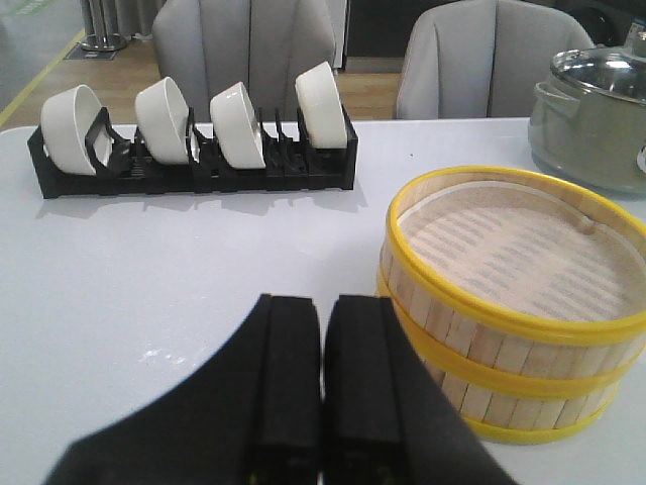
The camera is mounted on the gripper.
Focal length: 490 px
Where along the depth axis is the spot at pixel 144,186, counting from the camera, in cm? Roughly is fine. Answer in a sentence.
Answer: Seen from the camera, the spot at pixel 144,186 lies at a depth of 65 cm.
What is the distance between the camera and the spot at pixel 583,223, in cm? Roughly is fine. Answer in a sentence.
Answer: Looking through the camera, the spot at pixel 583,223 is about 47 cm away.
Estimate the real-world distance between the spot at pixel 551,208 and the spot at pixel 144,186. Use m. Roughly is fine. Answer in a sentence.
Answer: Taking depth into account, the spot at pixel 551,208 and the spot at pixel 144,186 are 0.49 m apart.
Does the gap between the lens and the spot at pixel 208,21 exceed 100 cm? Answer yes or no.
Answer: Yes.
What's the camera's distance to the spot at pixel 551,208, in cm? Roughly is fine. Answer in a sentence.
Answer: Looking through the camera, the spot at pixel 551,208 is about 49 cm away.
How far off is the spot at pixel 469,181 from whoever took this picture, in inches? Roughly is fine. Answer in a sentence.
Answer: From where the picture was taken, the spot at pixel 469,181 is about 20 in away.
